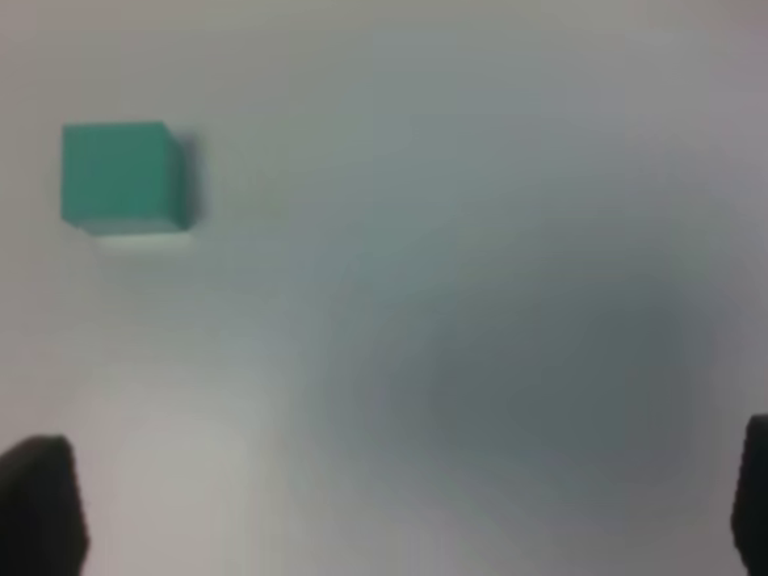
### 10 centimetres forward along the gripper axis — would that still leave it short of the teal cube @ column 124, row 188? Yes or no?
Yes

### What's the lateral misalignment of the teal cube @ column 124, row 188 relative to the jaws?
Left: 10.2 centimetres

